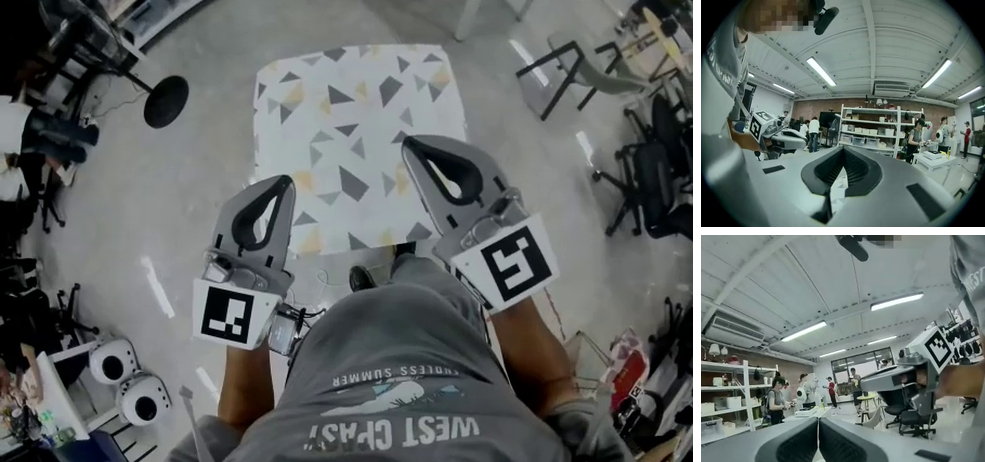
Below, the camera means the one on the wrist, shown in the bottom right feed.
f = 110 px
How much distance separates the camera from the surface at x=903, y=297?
~2.16 m
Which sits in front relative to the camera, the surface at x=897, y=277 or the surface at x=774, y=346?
The surface at x=897, y=277
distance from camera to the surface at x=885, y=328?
~4.60 m
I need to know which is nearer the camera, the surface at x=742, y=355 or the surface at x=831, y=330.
The surface at x=742, y=355
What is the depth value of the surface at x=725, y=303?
~1.29 m
